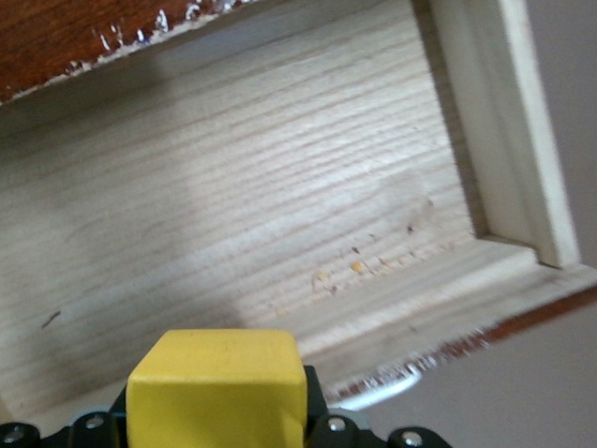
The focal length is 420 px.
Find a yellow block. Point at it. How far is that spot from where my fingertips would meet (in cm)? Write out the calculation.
Where the fingertips would meet: pixel (229, 387), depth ≈ 16.4 cm
Yellow block: pixel (217, 396), depth ≈ 11.3 cm
Forward = object depth - fingertip depth = 11.3 - 16.4 = -5.1 cm
Right of the fingertips ≈ 0.0 cm
Down from the fingertips ≈ -1.6 cm
Distance = √(forward² + right² + down²) = √((-5.1)² + 0.0² + (-1.6)²) = 5.3 cm
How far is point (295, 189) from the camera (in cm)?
23.0
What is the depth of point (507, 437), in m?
0.391
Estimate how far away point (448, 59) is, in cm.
22.0
